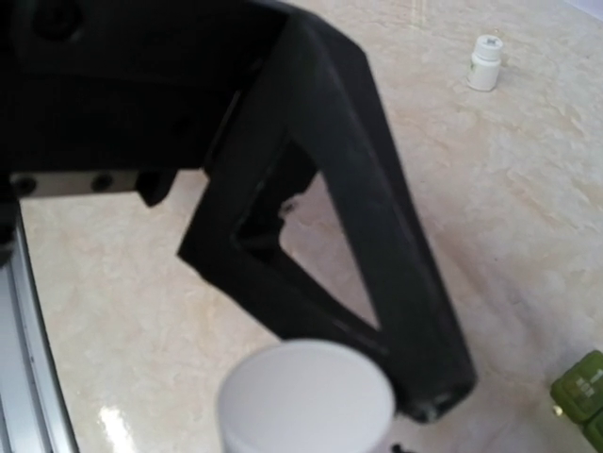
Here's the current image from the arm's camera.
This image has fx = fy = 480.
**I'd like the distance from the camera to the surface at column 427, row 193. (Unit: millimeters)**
approximately 378mm

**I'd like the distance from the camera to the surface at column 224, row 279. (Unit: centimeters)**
approximately 11.4cm

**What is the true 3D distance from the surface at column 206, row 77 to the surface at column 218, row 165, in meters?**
approximately 0.024m

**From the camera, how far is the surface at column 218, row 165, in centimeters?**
approximately 11.2cm

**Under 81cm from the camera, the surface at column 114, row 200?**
yes

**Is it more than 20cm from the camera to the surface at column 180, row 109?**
no

